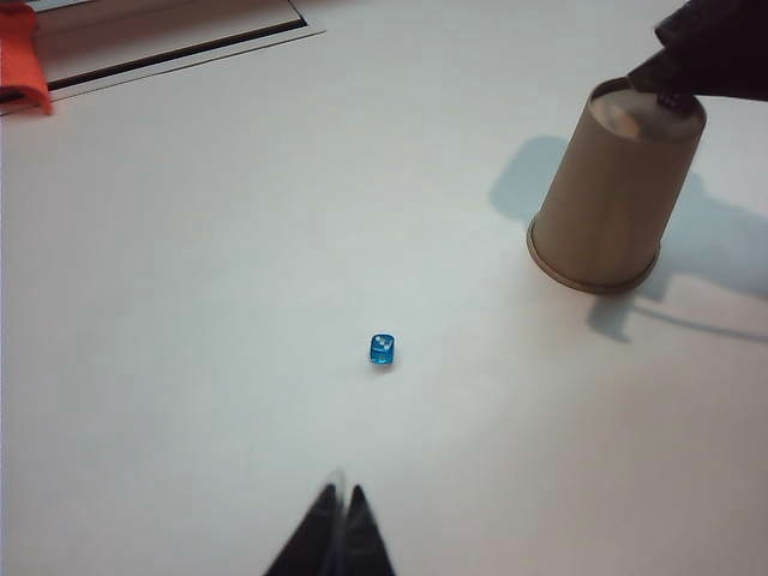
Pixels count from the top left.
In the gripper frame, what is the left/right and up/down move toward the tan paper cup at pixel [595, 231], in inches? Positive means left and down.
-4.4, 1.2
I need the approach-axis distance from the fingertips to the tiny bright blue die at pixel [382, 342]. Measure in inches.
6.3
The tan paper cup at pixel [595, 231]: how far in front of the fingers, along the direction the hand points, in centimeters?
19.7
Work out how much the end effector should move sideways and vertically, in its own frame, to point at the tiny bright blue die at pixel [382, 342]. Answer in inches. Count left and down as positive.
-0.1, 3.0
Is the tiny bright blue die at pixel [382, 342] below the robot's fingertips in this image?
no
